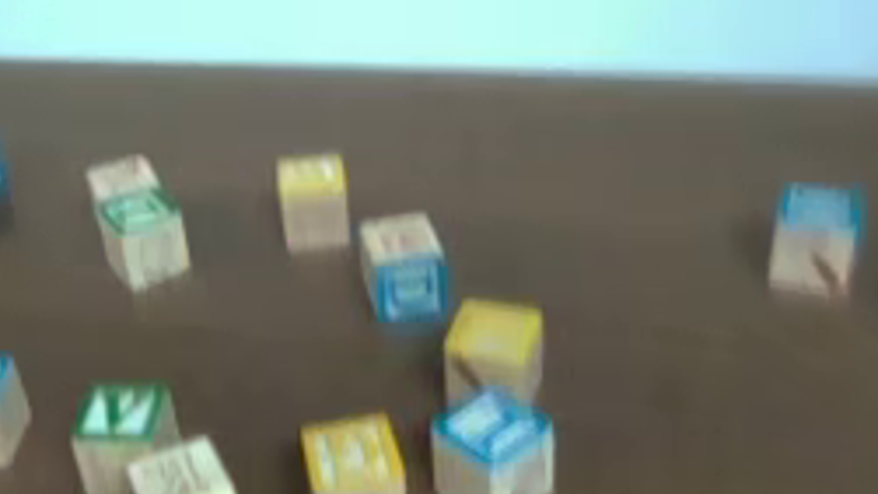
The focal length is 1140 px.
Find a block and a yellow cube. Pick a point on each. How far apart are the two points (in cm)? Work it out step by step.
Block: at (491, 436), depth ~ 38.3 cm
Yellow cube: at (491, 355), depth ~ 41.7 cm
Gap across the image ~ 2.6 cm
Depth gap = 41.7 - 38.3 = 3.4 cm
Distance = sqrt(gap across the image**2 + depth gap**2) = sqrt(2.6**2 + 3.4**2) = 4.3 cm
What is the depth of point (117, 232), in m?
0.519
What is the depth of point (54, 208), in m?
0.603
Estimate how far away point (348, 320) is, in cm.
49.6
